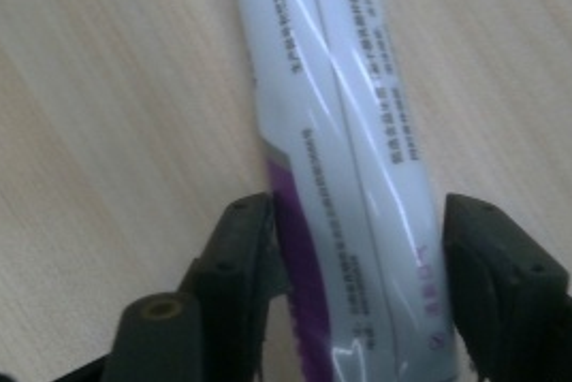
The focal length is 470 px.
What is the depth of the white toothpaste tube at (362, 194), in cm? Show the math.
Real span ≈ 3.1 cm
Endpoints: (278, 210), (427, 183)
Span in the image = sqrt((427 - 278)^2 + (210 - 183)^2) = 151 px
Depth = focal length * real span / span in the image = 470 * 3.1 / 151 = 9.6 cm
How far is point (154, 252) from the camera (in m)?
0.118
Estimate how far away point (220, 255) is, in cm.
7.2
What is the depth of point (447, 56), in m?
0.122
